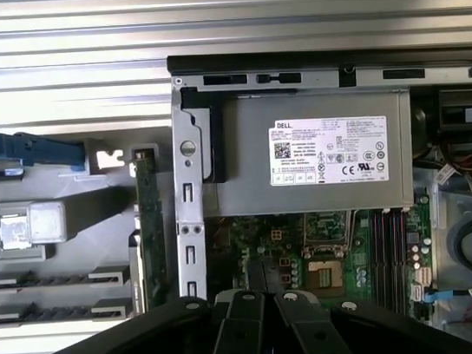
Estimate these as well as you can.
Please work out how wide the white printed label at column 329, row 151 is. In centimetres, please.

4.3 cm.

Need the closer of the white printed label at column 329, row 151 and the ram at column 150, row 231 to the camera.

The white printed label.

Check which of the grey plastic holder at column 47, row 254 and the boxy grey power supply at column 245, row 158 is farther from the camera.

The grey plastic holder.

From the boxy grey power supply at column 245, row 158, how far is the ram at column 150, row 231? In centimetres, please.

14.5 cm.

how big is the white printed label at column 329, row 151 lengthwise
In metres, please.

0.078 m.

